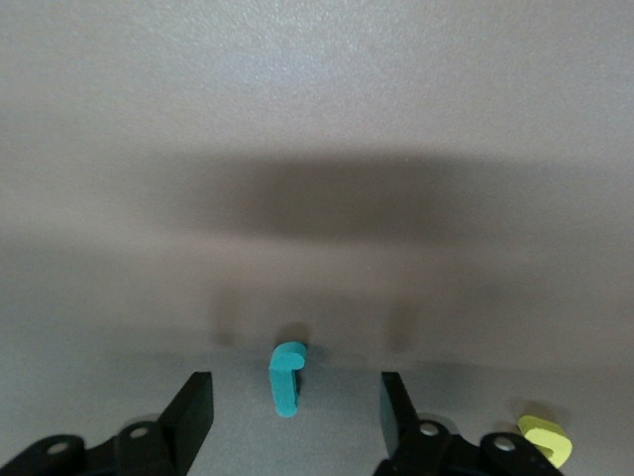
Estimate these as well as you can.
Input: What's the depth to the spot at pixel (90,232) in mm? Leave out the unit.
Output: 143
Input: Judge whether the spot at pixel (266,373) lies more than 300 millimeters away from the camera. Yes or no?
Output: No.
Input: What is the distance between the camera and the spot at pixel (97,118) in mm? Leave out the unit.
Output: 129
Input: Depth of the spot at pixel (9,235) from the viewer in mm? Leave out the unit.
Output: 145
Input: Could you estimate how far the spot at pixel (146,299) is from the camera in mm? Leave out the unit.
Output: 152
